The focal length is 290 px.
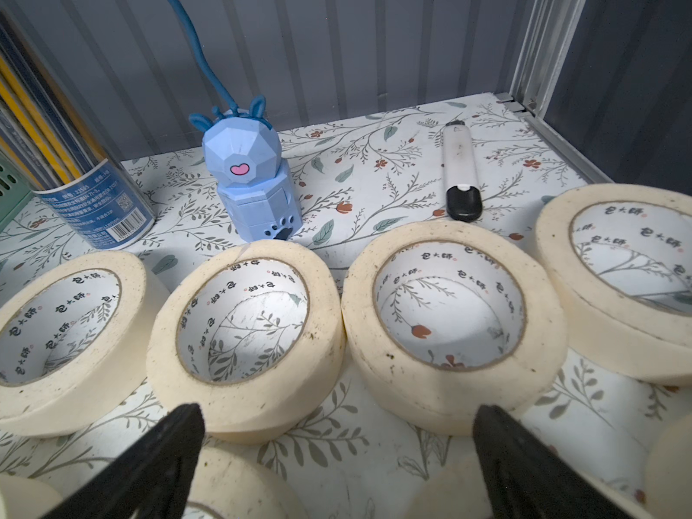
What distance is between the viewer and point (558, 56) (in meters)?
0.400

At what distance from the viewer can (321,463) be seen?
154mm

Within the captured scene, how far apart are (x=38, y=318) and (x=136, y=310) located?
96mm

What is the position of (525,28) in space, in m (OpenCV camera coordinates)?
(0.246, -0.295, 0.398)

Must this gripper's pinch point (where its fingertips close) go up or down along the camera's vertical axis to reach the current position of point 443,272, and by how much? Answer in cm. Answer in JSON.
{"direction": "up", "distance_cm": 4.0}

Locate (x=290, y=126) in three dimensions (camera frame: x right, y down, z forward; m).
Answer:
(-0.084, -0.187, 0.436)

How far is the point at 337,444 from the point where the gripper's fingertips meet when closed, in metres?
0.077

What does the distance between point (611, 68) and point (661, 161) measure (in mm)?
119

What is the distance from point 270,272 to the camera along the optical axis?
21.0 cm

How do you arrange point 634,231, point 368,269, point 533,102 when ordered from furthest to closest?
point 533,102
point 634,231
point 368,269

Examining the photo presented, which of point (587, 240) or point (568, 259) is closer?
point (568, 259)

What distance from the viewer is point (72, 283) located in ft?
0.734

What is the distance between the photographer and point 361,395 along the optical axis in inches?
6.84

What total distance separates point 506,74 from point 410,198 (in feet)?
1.016

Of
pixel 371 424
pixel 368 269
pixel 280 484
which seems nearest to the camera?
pixel 280 484

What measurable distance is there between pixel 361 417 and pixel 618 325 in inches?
5.48

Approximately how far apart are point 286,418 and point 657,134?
0.404 m

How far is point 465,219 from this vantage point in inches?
9.39

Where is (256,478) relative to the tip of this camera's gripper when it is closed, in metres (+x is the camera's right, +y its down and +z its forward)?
(-0.036, 0.037, 0.027)

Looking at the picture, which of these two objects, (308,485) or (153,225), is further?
(153,225)

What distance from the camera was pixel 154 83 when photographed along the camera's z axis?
0.389m

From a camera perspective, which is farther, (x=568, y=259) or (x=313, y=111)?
(x=313, y=111)

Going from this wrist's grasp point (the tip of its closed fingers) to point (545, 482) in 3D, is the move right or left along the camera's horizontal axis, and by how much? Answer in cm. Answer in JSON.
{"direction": "right", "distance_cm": 4.5}

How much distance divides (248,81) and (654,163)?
0.474 meters

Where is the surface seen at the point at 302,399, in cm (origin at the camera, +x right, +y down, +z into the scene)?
(-2.3, 6.8, 15.2)

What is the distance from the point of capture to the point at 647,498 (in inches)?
5.20

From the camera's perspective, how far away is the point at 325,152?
352mm
